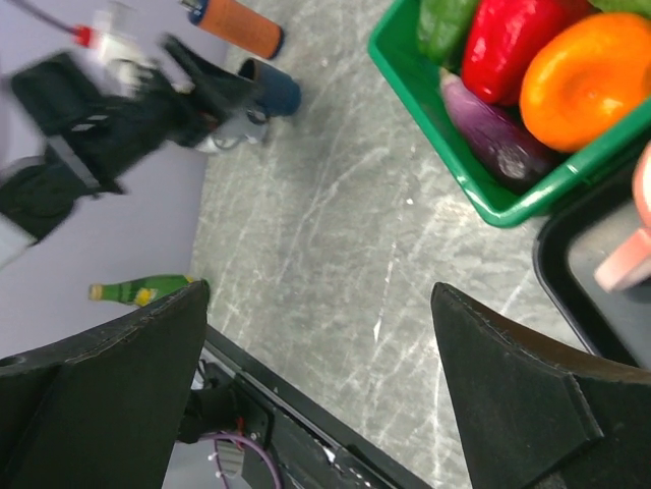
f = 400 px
(1) What's the z-distance of the green bottle at (137, 291) from the camera in inches? No need to be exact.
Solution: 26 inches.
(2) How far off is the mug at (271, 88) from whoever took this picture in inches? No need to be exact.
Solution: 21 inches.
(3) Compared with the surface at (178, 102), is the surface at (84, 415) farther from the camera?
Solution: Nope.
(4) What's the camera depth reading for the surface at (27, 111) in inches? No need to be exact.
Solution: 13 inches.
